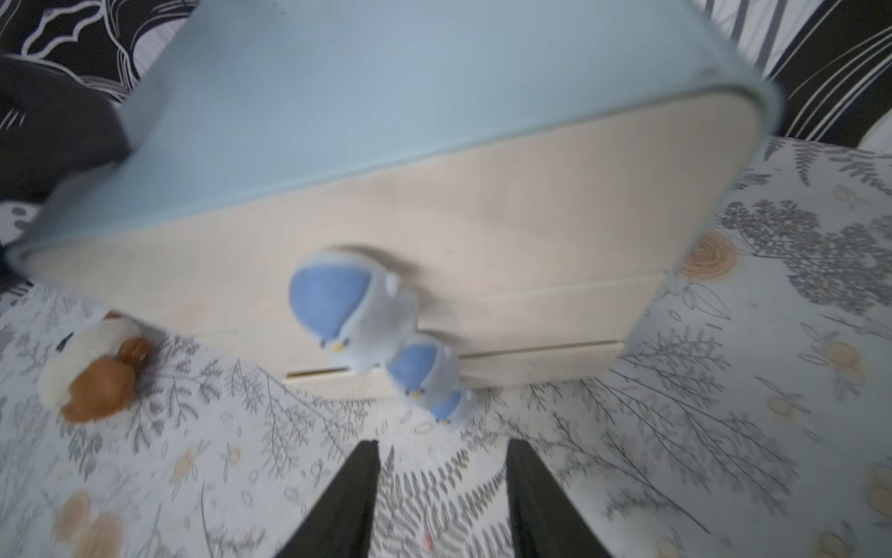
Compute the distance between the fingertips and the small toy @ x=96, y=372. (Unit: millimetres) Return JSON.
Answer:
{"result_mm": 309}
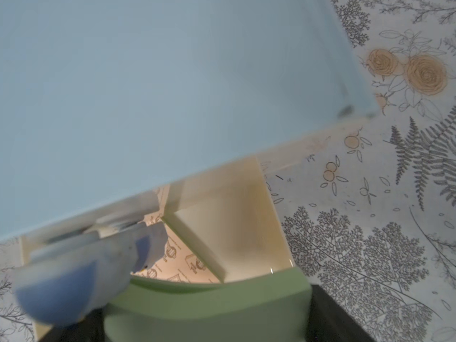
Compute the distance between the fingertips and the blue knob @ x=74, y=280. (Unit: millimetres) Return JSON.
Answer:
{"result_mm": 55}
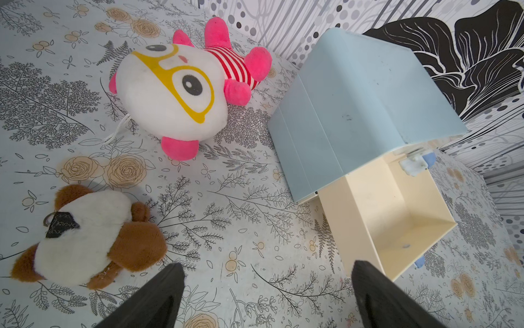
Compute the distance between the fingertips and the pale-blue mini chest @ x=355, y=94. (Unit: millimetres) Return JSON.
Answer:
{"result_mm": 156}
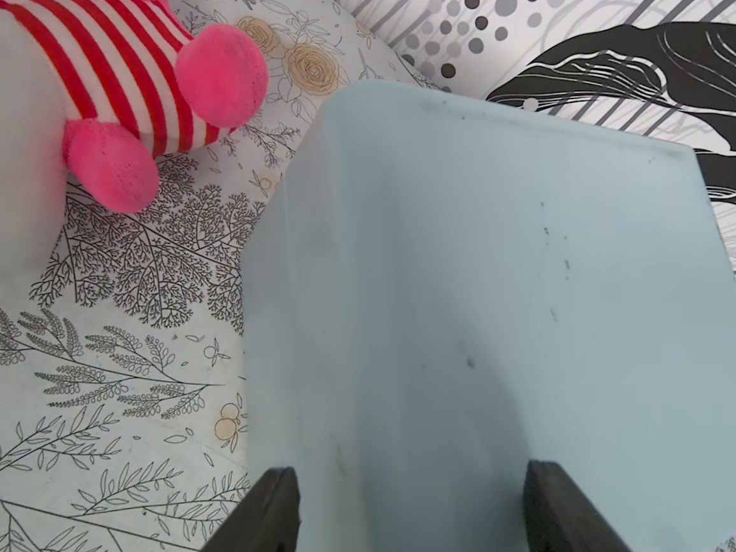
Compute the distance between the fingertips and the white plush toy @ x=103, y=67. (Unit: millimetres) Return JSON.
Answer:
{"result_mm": 187}
